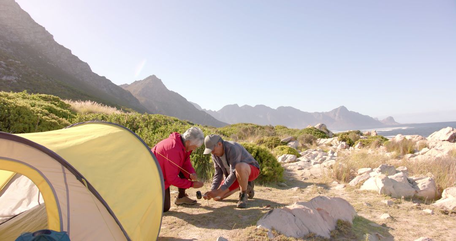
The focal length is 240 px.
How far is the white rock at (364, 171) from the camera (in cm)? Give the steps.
Edge pixels: (357, 173), (372, 168)
Physical size ≈ 41.4 cm
Apparent size = √((372 − 357)² + (173 − 168)²) = 16 px
Distance from the camera = focal length × physical size ÷ apparent size = 240 × 41.4 ÷ 16 = 621.0 cm
